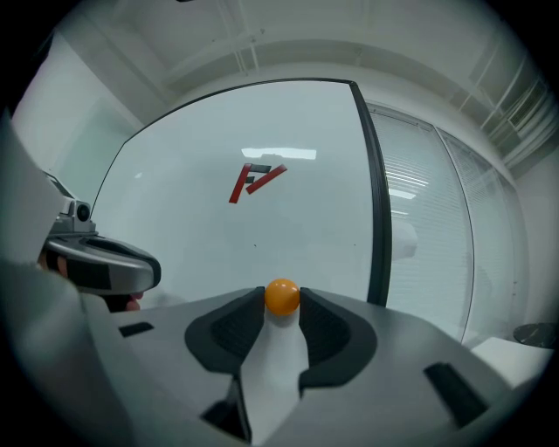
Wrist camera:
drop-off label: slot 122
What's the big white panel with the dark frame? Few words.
A whiteboard

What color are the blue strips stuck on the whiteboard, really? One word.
Red

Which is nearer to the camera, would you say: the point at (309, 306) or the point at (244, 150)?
the point at (309, 306)

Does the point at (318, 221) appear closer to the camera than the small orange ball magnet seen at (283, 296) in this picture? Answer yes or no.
no

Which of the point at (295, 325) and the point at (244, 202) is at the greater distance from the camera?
the point at (244, 202)

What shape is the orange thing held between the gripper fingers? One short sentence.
It's round, like a small ball.

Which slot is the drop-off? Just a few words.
slot 122

